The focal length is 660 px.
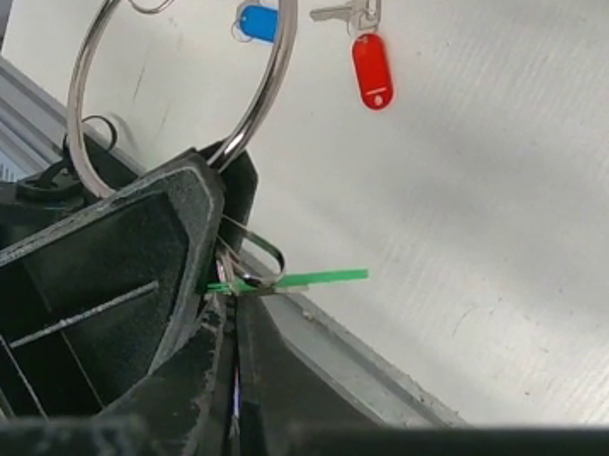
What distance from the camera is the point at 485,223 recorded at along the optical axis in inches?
15.93

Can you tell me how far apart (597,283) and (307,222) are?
0.626 ft

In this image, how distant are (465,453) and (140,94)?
21.91 inches

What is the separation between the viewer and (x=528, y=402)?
402 mm

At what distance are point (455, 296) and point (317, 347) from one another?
11.4cm

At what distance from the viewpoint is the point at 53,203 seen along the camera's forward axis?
0.448 meters

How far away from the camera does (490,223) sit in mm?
403

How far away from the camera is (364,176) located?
445 mm

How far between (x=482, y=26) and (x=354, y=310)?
0.651 ft

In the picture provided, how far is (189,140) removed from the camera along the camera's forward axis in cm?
53.0

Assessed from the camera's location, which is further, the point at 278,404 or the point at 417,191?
the point at 417,191

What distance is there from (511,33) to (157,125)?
0.291 meters

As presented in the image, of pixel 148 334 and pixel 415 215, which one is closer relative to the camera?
pixel 148 334

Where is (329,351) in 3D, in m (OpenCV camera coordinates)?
(0.017, 0.088, 0.477)

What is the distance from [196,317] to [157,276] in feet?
0.047

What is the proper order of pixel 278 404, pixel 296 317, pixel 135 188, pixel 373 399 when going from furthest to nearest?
1. pixel 296 317
2. pixel 373 399
3. pixel 135 188
4. pixel 278 404

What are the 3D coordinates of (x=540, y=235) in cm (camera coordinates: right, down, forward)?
(13.3, 0.4, 38.8)

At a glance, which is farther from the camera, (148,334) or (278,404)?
(148,334)

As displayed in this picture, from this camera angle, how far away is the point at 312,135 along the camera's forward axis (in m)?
0.465

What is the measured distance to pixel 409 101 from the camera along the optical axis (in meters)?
0.423

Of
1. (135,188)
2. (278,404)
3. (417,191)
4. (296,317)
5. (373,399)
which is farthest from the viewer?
(296,317)

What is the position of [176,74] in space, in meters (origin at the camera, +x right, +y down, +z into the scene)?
(-0.105, -0.125, 0.531)

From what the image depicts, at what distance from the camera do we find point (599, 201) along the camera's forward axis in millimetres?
369
